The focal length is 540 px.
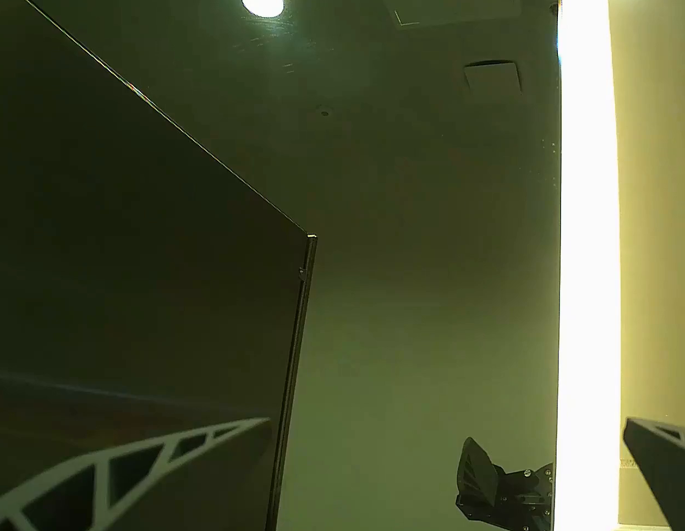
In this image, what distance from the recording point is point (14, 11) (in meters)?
0.68

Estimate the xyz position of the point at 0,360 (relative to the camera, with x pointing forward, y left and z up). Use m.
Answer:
(0.611, 0.390, -0.105)

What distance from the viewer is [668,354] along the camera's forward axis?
0.26 meters

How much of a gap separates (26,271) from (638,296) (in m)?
0.67

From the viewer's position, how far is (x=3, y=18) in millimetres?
660

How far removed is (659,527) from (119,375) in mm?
707

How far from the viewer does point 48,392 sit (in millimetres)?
659

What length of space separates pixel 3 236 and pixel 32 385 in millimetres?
175

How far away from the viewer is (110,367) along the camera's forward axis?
747mm

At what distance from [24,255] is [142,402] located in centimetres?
26.4

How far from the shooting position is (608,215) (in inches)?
11.32

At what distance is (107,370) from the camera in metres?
0.74

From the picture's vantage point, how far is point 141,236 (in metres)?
0.83

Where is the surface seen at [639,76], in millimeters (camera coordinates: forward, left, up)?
(318, -191, 126)

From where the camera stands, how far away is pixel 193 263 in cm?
91.4

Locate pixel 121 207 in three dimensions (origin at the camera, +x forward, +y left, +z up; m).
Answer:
(0.800, 0.319, 0.083)
